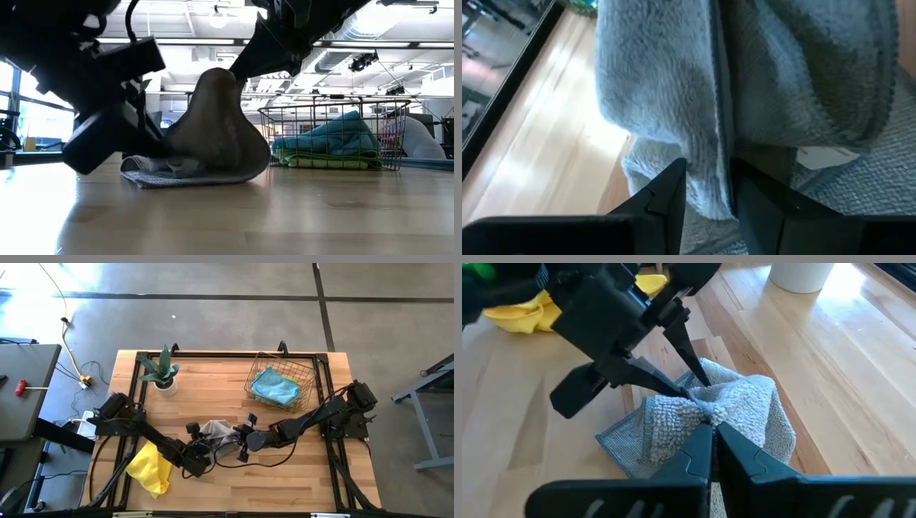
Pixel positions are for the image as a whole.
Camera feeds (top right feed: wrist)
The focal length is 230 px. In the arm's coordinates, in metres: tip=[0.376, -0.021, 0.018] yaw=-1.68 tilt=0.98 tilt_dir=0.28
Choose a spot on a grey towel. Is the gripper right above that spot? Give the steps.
Grey towel: pixel (721, 152)
Going straight down, the gripper lands at: (711, 169)
Error right in the image ≈ 0.011 m
Error up in the image ≈ 0.001 m
Image right, in the arm's axes = (cos(yaw), sin(yaw)) = (cos(-1.68), sin(-1.68)) = (-0.109, -0.994)
Image up, in the arm's axes = (-sin(yaw), cos(yaw)) = (0.994, -0.109)
Move = error right * image right + error up * image up = 0.011 * (-0.109, -0.994) + 0.001 * (0.994, -0.109) = (0.000, -0.011) m
Target = tip + move = (0.376, -0.021) + (0.000, -0.011) = (0.376, -0.032) m
Distance to move = sqrt(0.000^2 + (-0.011)^2) = 0.011 m
Lined up (within 0.02 m)? 0.011 < 0.02, so yes
